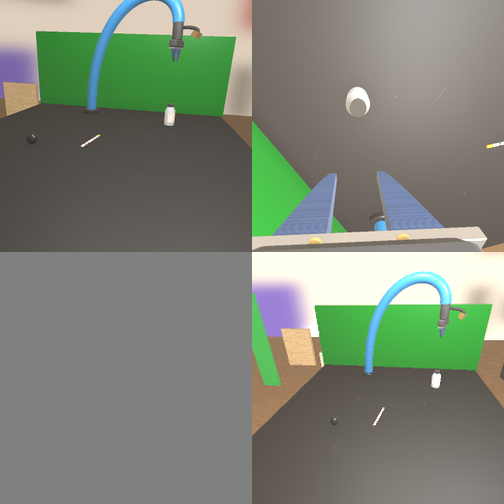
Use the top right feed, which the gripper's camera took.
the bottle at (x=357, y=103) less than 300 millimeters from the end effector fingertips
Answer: yes
